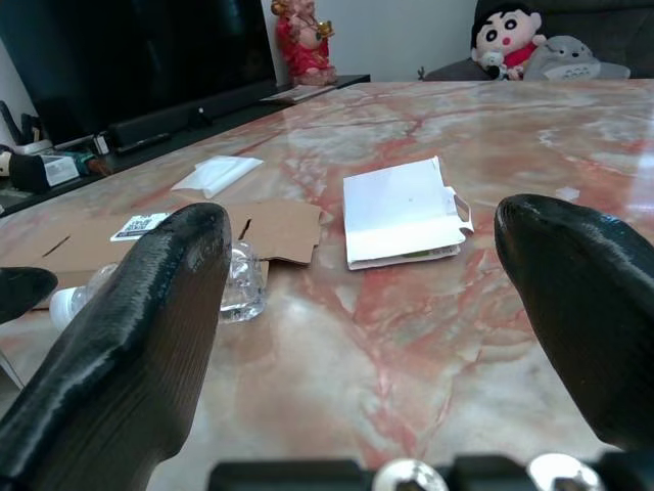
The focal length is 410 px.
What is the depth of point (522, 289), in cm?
9.1
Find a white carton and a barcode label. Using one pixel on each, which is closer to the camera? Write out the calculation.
White carton: at (403, 219), depth ≈ 34.0 cm
Barcode label: at (139, 224), depth ≈ 42.1 cm
Depths: 34.0 < 42.1
Answer: white carton
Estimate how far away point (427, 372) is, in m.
0.221
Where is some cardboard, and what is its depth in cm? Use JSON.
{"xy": [72, 248], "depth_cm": 39.3}
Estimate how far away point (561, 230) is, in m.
0.074
